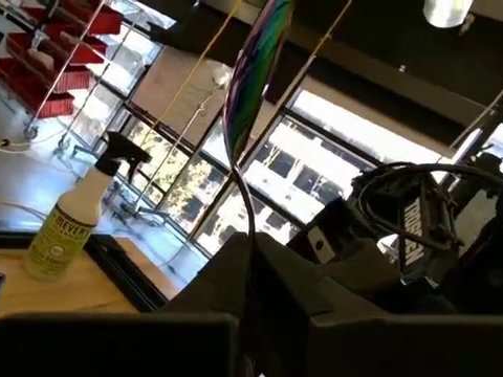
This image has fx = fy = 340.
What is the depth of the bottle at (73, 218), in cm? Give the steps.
Real size ≈ 25.1 cm
Edge pixels: (32, 275), (131, 142)
Size in pixels = √((131 − 32)² + (275 − 142)²) = 166 px
Distance from the camera = focal length × real size / size in pixels = 340 × 25.1 / 166 = 51.4 cm
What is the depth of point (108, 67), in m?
3.60
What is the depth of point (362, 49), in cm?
277.3
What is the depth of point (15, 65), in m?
3.35
